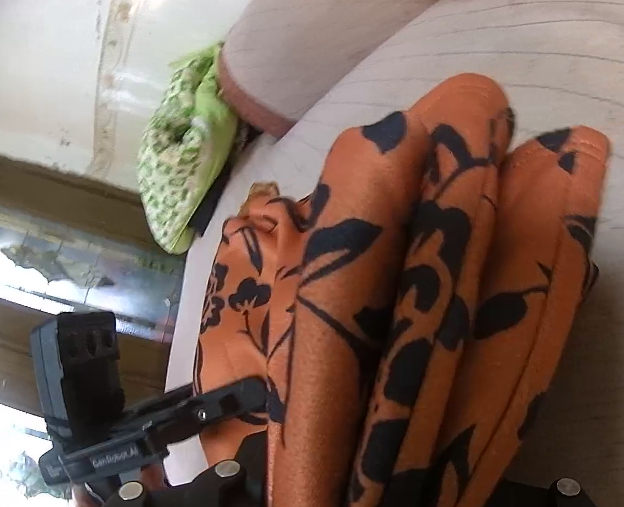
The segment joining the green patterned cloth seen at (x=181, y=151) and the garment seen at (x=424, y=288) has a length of 24.0 inches.
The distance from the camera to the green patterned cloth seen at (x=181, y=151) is 22.4 inches.
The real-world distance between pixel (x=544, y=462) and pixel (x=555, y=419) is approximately 0.7 inches.
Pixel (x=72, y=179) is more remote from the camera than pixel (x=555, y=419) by 41.5 inches.
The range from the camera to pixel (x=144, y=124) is 41.1 inches.
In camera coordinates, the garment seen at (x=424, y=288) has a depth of 2.2 inches.
